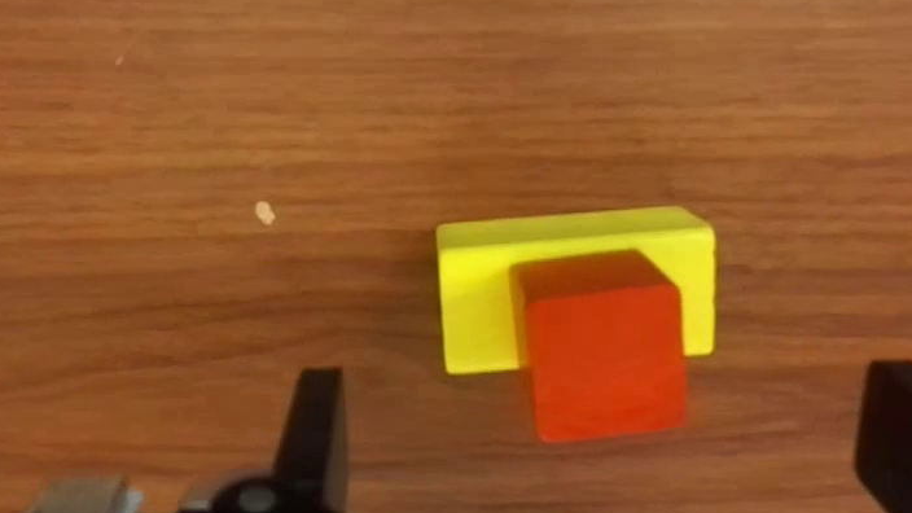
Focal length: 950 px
Question: Is the small red-orange cube at 599,303 less broad than 1.7 cm? Write 1 for yes and 0 for no.
Answer: 0

Question: Horizontally speaking, does the small red-orange cube at 599,303 need to move left or right to be in the middle of the image?
Answer: left

Question: In camera terms, the target is the yellow block at 483,249: what left/right, up/down and forward/back move should the small red-orange cube at 599,303 make to get there? A rough figure will do.
Answer: left: 2 cm, then up: 1 cm, then forward: 3 cm

